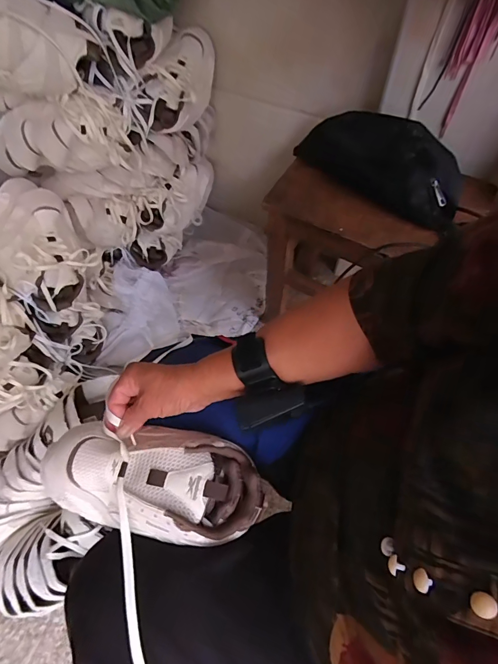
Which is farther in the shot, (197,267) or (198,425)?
(197,267)

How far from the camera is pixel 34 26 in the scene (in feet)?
1.836

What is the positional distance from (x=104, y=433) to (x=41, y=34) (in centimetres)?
60.1

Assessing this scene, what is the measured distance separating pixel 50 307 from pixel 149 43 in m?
0.514

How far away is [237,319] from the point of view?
3.199 feet

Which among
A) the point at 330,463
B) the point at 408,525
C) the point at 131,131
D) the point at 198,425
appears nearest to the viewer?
the point at 408,525

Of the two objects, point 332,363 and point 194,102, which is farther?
point 194,102

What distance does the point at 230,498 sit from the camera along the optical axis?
396 millimetres

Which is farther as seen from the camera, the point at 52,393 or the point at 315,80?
the point at 315,80

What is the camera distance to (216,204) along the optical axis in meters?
1.123

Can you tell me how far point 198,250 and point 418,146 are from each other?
639 mm

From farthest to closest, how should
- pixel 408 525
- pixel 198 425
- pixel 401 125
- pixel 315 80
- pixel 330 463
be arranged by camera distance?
1. pixel 315 80
2. pixel 401 125
3. pixel 198 425
4. pixel 330 463
5. pixel 408 525

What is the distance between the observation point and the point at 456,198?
0.548m

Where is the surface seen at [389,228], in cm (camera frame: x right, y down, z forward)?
(21.9, -16.2, 58.2)

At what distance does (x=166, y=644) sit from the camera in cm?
32.9

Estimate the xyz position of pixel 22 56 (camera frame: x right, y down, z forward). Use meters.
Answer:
(-0.349, -0.424, 0.574)

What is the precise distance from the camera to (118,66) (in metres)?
0.671

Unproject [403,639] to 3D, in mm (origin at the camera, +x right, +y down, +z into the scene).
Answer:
(86, 170, 207)

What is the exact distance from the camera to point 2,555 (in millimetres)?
667

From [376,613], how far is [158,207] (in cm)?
84.9

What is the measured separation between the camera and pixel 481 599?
0.176 metres

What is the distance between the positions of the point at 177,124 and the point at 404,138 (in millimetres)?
434

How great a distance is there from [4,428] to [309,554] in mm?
684
